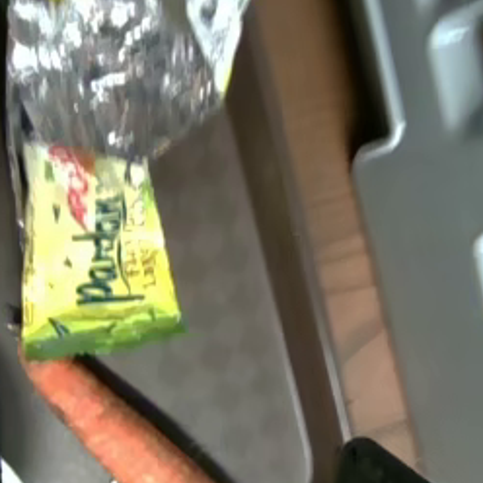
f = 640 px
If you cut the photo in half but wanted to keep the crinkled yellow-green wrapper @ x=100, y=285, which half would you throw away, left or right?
right
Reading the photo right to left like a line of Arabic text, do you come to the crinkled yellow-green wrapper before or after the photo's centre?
after
